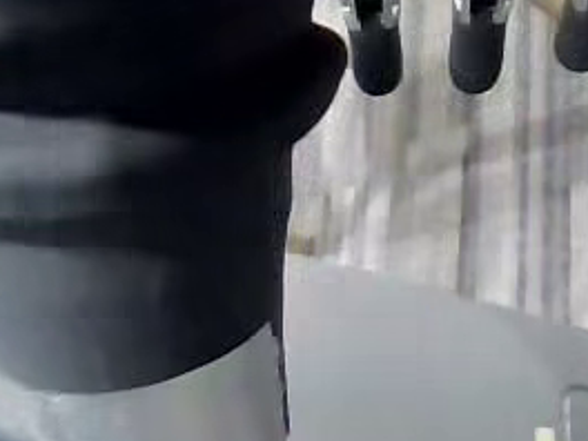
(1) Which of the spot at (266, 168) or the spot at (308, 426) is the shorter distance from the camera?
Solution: The spot at (266, 168).
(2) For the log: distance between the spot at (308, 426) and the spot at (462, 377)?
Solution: 0.076 metres.
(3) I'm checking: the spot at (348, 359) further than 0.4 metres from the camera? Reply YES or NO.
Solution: NO.
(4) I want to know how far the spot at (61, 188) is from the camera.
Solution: 0.050 metres.
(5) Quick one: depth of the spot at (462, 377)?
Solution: 0.258 metres.
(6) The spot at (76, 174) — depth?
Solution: 0.049 metres.
